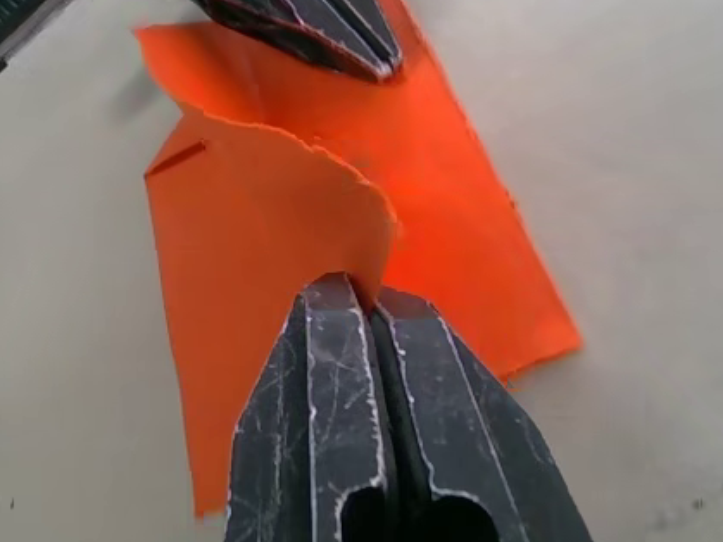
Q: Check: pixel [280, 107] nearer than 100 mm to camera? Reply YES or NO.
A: NO.
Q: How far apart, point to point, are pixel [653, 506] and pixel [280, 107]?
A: 102 mm.
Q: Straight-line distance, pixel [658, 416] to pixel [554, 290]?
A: 23 mm.
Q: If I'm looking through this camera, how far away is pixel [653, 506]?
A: 94 mm.
